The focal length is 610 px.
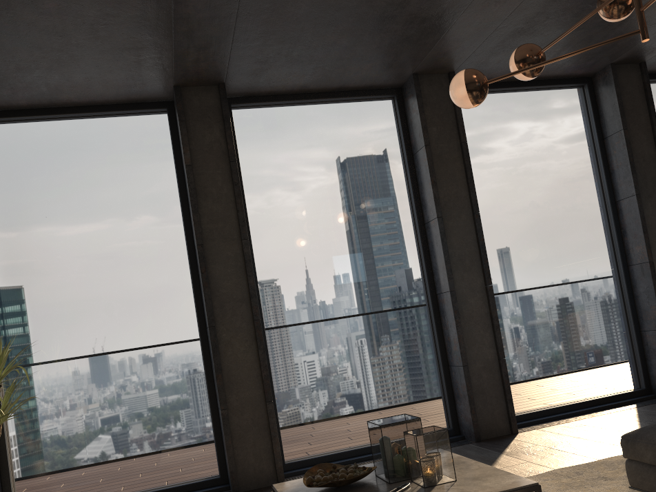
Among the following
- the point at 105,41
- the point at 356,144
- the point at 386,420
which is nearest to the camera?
the point at 386,420

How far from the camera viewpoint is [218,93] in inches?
185

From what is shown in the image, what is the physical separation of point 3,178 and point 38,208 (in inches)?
12.7

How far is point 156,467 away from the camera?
4.36m

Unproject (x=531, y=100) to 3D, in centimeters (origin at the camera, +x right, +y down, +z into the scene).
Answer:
(186, -132, 569)

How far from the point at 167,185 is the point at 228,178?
1.72 ft

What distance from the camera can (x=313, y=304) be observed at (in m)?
4.86

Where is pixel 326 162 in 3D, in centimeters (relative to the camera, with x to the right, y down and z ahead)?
(-1, -68, 510)

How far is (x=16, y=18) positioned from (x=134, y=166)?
1.43 m

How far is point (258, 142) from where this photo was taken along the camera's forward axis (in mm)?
4991

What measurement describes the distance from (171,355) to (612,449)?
312 centimetres

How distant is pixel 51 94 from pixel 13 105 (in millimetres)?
317

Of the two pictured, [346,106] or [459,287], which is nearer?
[459,287]

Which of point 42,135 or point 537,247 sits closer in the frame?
point 42,135

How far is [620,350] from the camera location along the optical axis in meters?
5.47

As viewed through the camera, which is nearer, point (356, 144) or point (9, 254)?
point (9, 254)

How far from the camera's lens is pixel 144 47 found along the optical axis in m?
3.99

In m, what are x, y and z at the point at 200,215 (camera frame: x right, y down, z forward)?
(-0.94, -0.22, 4.50)

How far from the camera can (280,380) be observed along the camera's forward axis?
4.69m

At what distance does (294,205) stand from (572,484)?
2.87 meters

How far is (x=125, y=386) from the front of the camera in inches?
174

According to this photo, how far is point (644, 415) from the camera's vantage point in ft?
15.4

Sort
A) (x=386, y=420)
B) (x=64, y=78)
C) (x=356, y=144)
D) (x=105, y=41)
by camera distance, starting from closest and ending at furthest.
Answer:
(x=386, y=420)
(x=105, y=41)
(x=64, y=78)
(x=356, y=144)
